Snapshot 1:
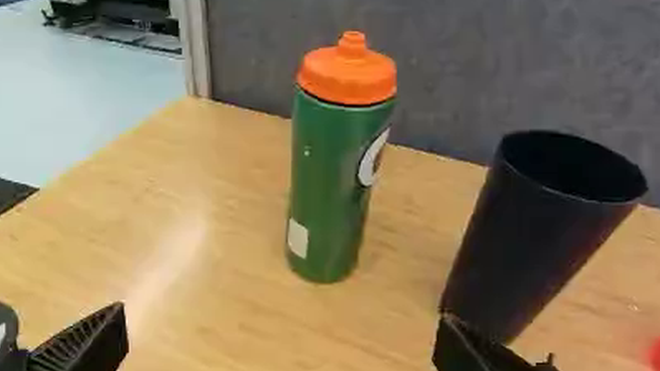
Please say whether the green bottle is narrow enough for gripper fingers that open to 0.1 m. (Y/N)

Y.

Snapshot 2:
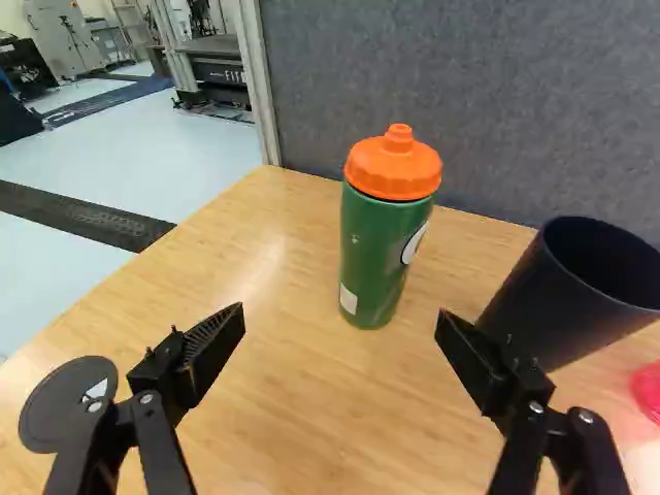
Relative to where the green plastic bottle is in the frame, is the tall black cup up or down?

Down.

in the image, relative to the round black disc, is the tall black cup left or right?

Right.

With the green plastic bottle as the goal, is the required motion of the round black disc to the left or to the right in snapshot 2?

Right.

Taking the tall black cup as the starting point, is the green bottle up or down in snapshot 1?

Up.

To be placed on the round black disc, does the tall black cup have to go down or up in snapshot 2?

Down.

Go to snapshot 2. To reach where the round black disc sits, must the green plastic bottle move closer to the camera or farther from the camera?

Farther.

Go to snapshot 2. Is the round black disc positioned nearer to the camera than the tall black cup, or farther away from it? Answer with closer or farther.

Farther.

